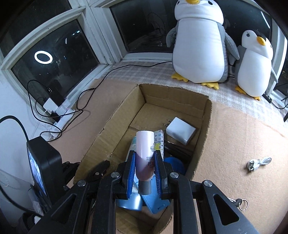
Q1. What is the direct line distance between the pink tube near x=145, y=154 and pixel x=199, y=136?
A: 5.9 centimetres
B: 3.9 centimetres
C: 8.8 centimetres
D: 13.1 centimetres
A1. D: 13.1 centimetres

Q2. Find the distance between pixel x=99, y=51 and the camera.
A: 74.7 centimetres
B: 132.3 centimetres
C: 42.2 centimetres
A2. C: 42.2 centimetres

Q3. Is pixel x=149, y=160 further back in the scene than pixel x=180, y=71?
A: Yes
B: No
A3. B: No

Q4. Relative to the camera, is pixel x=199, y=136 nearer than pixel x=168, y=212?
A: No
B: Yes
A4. A: No

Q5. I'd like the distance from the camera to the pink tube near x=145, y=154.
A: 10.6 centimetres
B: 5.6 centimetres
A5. A: 10.6 centimetres

